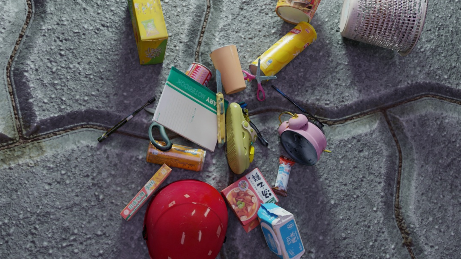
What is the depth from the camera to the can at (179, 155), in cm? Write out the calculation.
Edge pixels: (147, 150), (204, 161)
Actual size across the view ≈ 14.9 cm
Size in the image = √((204 − 147)² + (161 − 150)²) = 58 px
Focal length ≈ 390 px
Depth = focal length × actual size ÷ size in the image = 390 × 14.9 ÷ 58 = 100.2 cm
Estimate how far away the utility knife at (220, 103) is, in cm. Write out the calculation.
Edge pixels: (219, 71), (222, 146)
Actual size across the view ≈ 20.4 cm
Size in the image = √((222 − 219)² + (146 − 71)²) = 75 px
Depth = focal length × actual size ÷ size in the image = 390 × 20.4 ÷ 75 = 106.1 cm
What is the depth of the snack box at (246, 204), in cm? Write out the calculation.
Edge pixels: (231, 184), (258, 224)
Actual size across the view ≈ 12.6 cm
Size in the image = √((258 − 231)² + (224 − 184)²) = 48 px
Depth = focal length × actual size ÷ size in the image = 390 × 12.6 ÷ 48 = 102.4 cm
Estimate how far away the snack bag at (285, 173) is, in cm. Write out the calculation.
Edge pixels: (287, 157), (278, 194)
Actual size across the view ≈ 10.1 cm
Size in the image = √((287 − 278)² + (194 − 157)²) = 38 px
Depth = focal length × actual size ÷ size in the image = 390 × 10.1 ÷ 38 = 103.7 cm
